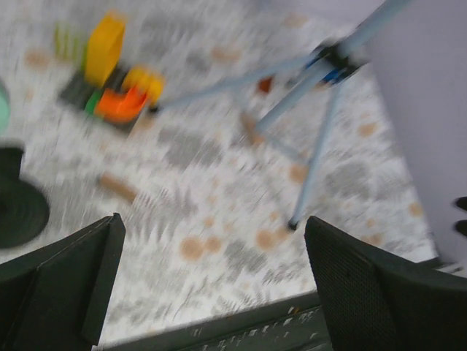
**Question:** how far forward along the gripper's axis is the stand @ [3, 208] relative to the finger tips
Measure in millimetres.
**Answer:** About 156 mm, forward only.

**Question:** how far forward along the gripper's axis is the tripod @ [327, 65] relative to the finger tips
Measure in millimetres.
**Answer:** About 317 mm, forward only.

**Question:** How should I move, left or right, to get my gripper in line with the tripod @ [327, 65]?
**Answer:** Right!

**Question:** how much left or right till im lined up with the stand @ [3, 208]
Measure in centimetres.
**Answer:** That's 29 cm left.

